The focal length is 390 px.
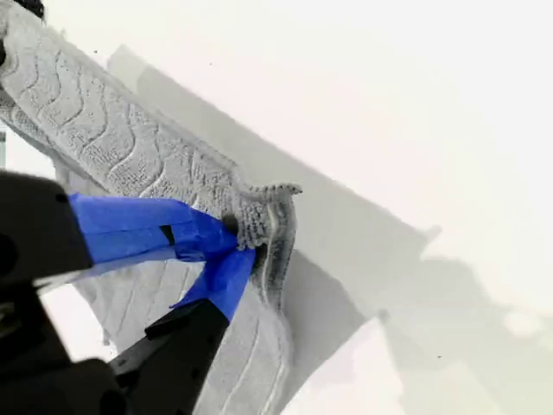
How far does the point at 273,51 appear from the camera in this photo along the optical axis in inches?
7.82

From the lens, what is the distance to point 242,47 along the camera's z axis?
0.211 meters

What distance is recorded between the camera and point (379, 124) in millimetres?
167

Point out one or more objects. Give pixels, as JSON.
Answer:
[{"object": "hem", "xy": [276, 217]}]

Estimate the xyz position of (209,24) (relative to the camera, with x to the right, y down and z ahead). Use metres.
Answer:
(-0.040, -0.104, 0.224)

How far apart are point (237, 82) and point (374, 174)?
0.310 ft

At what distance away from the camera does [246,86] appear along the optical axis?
21.0cm

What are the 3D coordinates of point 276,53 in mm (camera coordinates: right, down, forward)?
(-2, -78, 197)

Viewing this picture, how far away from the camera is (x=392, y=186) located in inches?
6.51

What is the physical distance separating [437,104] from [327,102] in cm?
4.9

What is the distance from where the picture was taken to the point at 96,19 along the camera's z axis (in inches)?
11.50

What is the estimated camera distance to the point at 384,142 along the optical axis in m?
0.167

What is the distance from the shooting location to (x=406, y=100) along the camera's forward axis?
0.526ft
